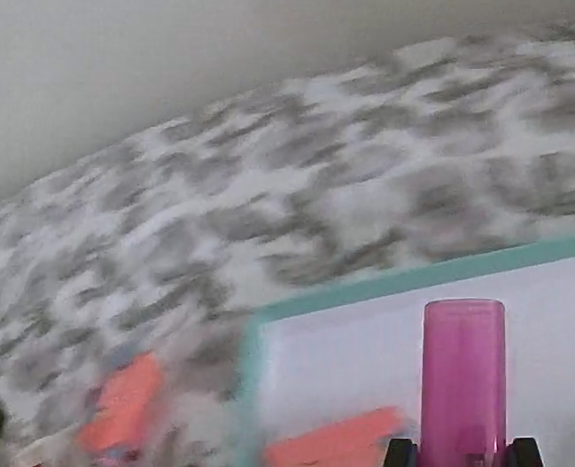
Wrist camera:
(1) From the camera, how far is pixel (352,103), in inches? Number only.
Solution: 17.9
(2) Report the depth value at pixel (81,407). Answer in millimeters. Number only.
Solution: 390
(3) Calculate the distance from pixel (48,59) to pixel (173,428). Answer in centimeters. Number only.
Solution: 50.7
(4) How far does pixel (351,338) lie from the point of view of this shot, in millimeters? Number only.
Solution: 301
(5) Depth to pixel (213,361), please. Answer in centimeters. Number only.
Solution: 34.8
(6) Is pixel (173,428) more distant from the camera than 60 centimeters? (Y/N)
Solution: N.
